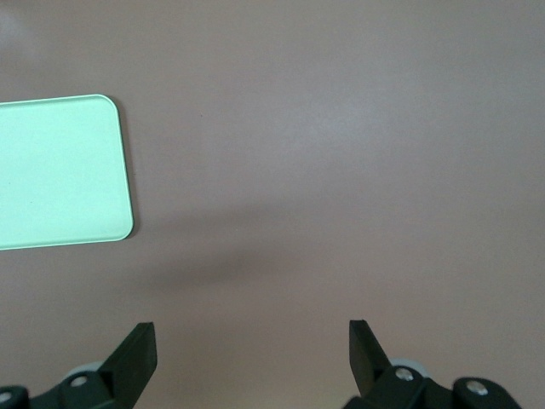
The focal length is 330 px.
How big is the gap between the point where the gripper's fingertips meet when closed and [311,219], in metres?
0.454

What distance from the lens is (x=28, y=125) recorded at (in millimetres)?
593

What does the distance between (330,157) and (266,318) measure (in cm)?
32.9

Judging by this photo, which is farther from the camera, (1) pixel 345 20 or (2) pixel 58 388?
(1) pixel 345 20

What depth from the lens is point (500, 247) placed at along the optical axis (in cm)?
60.9

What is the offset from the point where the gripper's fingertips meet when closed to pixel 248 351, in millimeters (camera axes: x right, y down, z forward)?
(-41, 227, 482)

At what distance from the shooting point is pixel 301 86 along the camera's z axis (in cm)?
57.9

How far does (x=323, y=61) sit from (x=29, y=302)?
721 millimetres

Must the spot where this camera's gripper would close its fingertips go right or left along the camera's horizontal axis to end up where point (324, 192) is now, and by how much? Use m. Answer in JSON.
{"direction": "right", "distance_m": 0.102}

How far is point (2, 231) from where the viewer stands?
0.618 m

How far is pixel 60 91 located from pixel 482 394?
2.345 ft

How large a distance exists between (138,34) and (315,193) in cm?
42.0

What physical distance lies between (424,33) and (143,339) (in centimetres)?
63.7

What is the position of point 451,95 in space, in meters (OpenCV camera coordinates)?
(0.312, -0.195, 0.576)

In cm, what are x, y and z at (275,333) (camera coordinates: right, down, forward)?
(0.2, 24.9, 64.0)

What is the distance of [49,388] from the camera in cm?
66.5

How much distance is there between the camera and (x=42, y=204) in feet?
2.006

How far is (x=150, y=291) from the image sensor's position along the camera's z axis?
2.081ft

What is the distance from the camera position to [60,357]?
65.6cm

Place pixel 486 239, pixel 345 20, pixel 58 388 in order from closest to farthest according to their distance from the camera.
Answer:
pixel 58 388
pixel 345 20
pixel 486 239

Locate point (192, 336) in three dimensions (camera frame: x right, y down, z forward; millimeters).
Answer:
(-162, 257, 645)

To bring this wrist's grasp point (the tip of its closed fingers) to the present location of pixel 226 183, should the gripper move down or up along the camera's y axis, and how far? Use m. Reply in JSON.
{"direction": "up", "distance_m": 0.100}

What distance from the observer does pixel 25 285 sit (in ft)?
2.089

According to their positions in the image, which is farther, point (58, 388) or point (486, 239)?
point (486, 239)

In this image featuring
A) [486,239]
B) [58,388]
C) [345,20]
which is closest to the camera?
[58,388]

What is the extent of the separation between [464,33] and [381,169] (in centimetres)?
26.8

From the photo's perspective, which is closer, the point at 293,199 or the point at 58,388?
the point at 58,388
